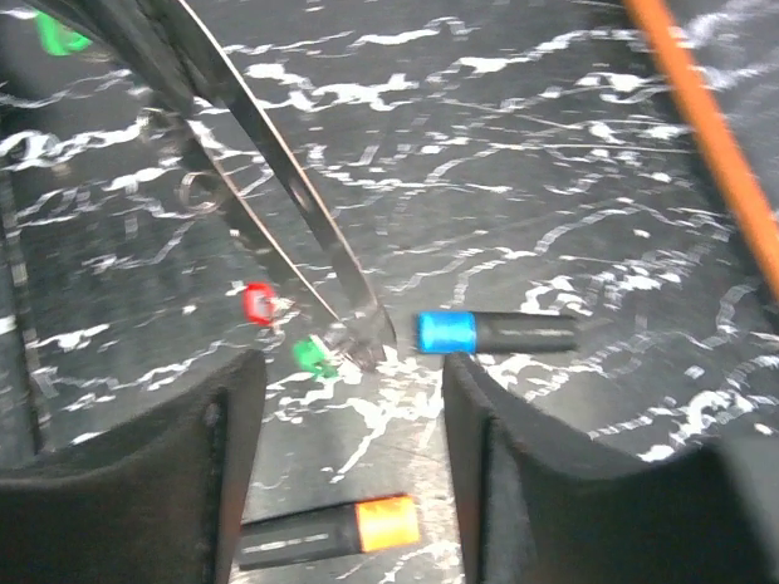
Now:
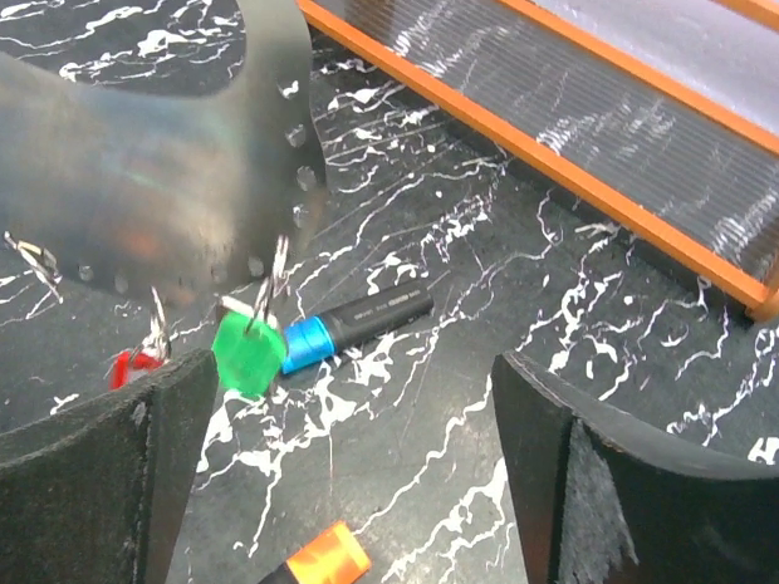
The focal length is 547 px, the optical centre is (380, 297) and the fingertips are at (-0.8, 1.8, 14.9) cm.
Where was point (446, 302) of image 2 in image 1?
[589, 348]
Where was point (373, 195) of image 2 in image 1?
[575, 205]
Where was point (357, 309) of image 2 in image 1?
[508, 325]
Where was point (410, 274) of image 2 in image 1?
[572, 306]
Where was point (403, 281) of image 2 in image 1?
[562, 314]
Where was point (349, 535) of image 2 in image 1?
[411, 507]
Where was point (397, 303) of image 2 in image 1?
[545, 334]
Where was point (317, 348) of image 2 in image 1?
[457, 342]
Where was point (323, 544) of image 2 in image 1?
[388, 505]
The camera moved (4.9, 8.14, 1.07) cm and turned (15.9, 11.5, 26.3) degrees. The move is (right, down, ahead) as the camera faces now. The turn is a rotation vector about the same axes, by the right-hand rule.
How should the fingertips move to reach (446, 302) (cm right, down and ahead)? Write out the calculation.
Match in image 1: (589, 348)
Lens distortion: small
With the camera's turn undone = (589, 348) rotated by (-15.9, -11.5, -26.3) degrees = (514, 422)
Shift in y = 422 - 302 = 120 px
Pixels from centre = 422 - 297 = 125 px
Depth = (focal length × move down - pixels from centre × move ahead) / shift = (547 × 8.14 - 125 × 1.07) / 120 = (4452.58 - 133.75) / 120 = 4318.83 / 120 = 36.0 cm
Right of the camera = (x - centre x) × depth / focal length = (446 - 380) × 36.0 / 547 = 4.3 cm
Down from the camera = (y - centre y) × depth / focal length = (302 - 297) × 36.0 / 547 = 0.3 cm
Offset = (right, down, depth) - fingertips = (4.3, 0.3, 36.0) - (-0.8, 1.8, 14.9) = (5.1, -1.5, 21.1) cm
Between the fingers? no
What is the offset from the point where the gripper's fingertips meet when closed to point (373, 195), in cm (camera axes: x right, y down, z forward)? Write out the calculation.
Match in image 1: (575, 205)
Lens distortion: small
With the camera's turn undone = (575, 205) rotated by (-15.9, -11.5, -26.3) degrees = (435, 306)
Shift in y = 306 - 195 = 111 px
Pixels from centre = 306 - 297 = 9 px
Depth = (focal length × move down - pixels from centre × move ahead) / shift = (547 × 8.14 - 9 × 1.07) / 111 = (4452.58 - 9.63) / 111 = 4442.95 / 111 = 40.0 cm
Right of the camera = (x - centre x) × depth / focal length = (373 - 380) × 40.0 / 547 = -0.5 cm
Down from the camera = (y - centre y) × depth / focal length = (195 - 297) × 40.0 / 547 = -7.5 cm
Offset = (right, down, depth) - fingertips = (-0.5, -7.5, 40.0) - (-0.8, 1.8, 14.9) = (0.3, -9.3, 25.1) cm
Between the fingers? no
